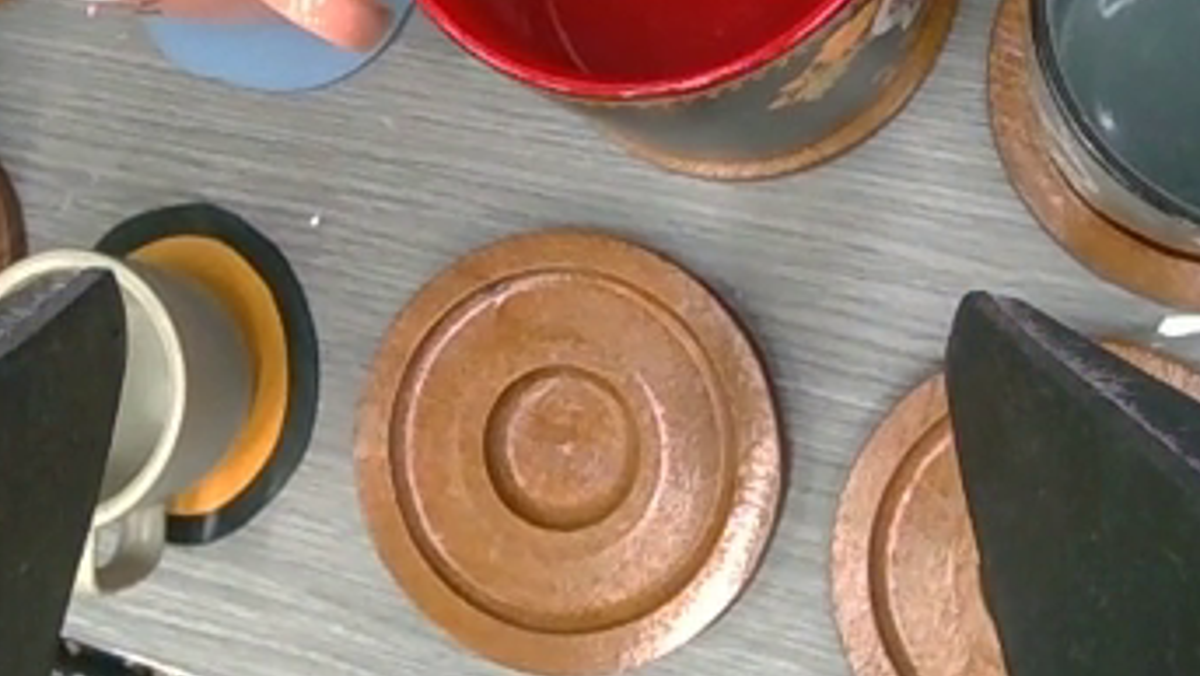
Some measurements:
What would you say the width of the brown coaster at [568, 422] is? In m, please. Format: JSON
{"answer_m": 0.108}
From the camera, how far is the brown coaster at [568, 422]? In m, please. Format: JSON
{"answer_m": 0.378}
